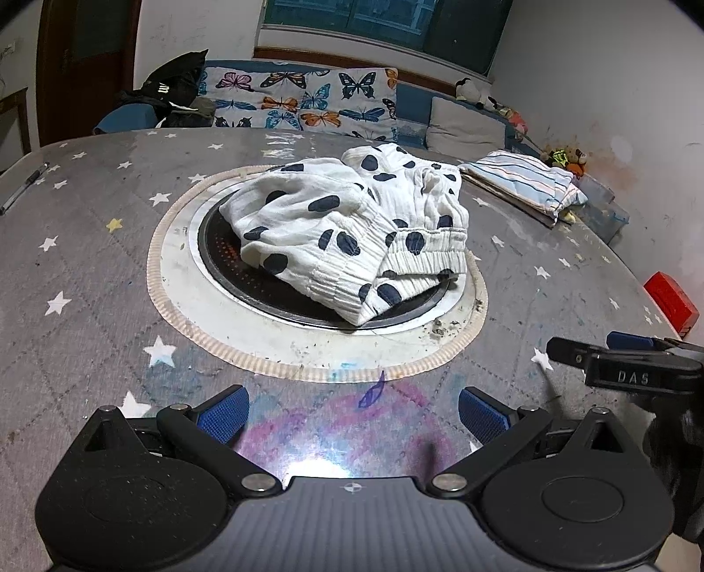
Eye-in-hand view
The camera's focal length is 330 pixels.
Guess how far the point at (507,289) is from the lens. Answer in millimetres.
297 mm
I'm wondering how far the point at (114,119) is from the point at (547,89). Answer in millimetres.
2721 mm
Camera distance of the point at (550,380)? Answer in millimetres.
224 mm
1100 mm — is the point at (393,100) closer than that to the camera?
No
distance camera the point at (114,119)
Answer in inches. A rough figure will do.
35 in
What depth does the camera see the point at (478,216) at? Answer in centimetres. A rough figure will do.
41 cm
